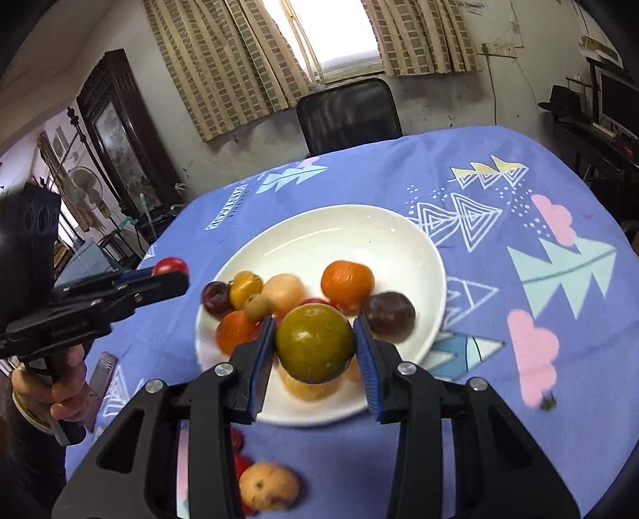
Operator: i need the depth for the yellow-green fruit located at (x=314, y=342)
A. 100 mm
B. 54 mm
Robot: A
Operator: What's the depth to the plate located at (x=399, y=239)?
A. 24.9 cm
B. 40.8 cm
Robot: A
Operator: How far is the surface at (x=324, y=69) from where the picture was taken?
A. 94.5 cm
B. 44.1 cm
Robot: A
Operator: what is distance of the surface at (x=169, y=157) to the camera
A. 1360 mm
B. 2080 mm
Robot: A
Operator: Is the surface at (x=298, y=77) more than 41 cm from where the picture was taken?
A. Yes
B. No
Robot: A
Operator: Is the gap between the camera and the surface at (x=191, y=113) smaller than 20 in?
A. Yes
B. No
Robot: B
